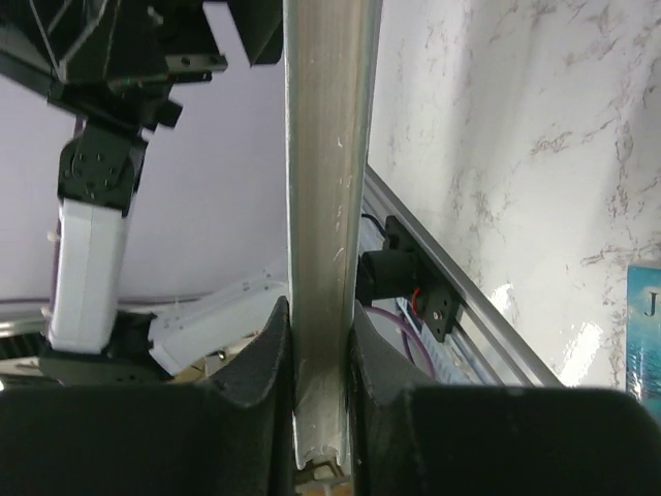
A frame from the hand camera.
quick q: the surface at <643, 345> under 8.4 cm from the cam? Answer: no
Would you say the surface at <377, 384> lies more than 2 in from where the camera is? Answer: yes
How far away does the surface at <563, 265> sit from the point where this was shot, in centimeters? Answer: 29 cm
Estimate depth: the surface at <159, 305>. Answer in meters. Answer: 0.83 m
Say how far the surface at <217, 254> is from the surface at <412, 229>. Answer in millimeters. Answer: 432 mm
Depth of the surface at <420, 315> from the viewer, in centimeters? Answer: 50 cm
